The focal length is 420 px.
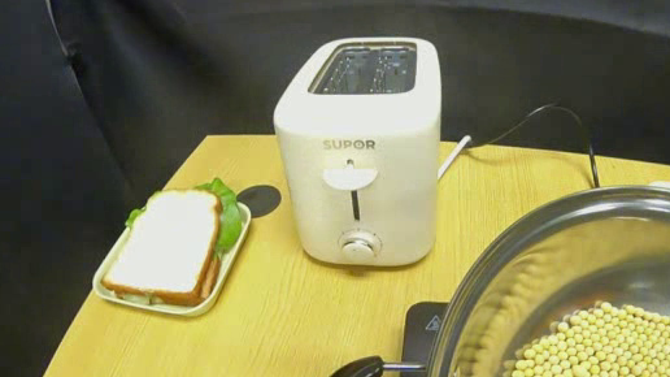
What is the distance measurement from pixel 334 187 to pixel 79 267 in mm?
548

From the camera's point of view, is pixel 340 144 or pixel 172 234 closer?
pixel 340 144

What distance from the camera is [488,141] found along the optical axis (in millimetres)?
551

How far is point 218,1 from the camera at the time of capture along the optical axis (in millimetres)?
491

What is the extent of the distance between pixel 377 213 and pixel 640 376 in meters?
0.217

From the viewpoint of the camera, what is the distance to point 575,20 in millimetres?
444

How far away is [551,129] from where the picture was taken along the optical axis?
551mm

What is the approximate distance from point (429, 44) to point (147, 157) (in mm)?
504

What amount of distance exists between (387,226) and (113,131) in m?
0.549

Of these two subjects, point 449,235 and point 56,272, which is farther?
point 56,272

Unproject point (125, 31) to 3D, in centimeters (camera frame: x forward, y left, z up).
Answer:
(51.8, 31.4, 26.7)

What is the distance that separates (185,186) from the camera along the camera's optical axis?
47.2 cm

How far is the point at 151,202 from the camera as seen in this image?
0.372m

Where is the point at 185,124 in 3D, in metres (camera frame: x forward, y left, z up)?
(0.612, 0.234, 0.117)

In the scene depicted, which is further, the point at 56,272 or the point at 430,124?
the point at 56,272

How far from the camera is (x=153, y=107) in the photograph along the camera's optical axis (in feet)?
1.962

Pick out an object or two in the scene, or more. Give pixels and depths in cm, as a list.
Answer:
- white toaster (356,154): 26.1 cm
- sandwich (172,247): 32.8 cm

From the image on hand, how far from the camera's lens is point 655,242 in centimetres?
19.4
